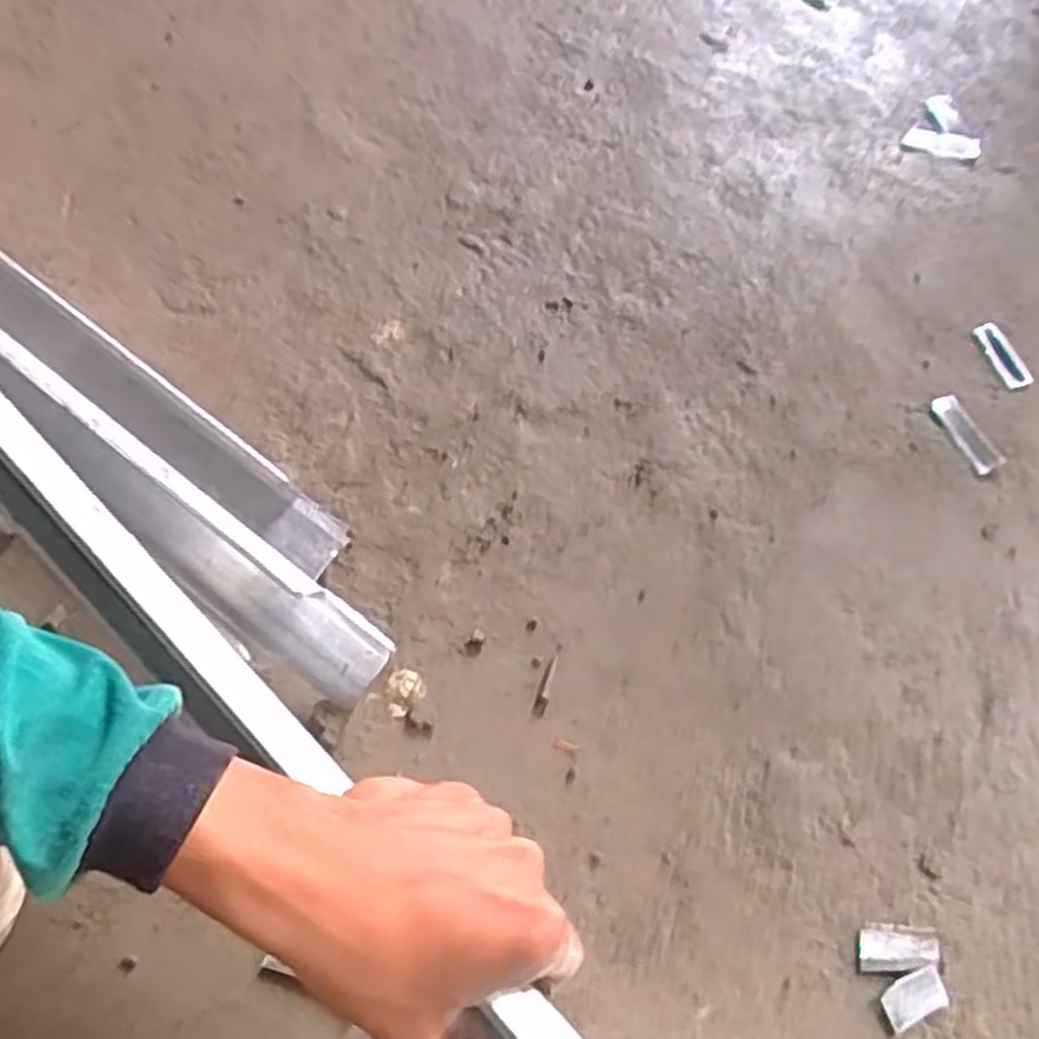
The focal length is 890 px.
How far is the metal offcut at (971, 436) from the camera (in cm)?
56.5
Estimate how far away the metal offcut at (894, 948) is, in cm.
42.7
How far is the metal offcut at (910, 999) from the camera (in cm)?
41.7
